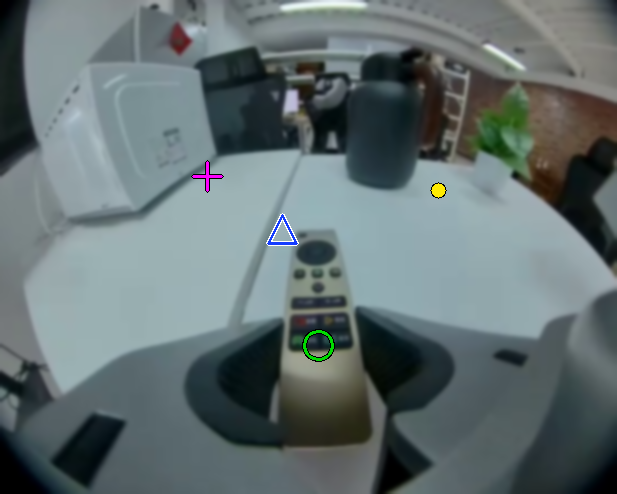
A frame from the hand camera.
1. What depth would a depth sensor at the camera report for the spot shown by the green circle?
8.8 cm
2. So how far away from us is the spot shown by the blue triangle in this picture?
19.7 cm
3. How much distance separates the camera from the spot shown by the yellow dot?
25.8 cm
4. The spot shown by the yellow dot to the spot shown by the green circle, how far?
33.7 cm
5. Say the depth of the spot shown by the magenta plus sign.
33.0 cm
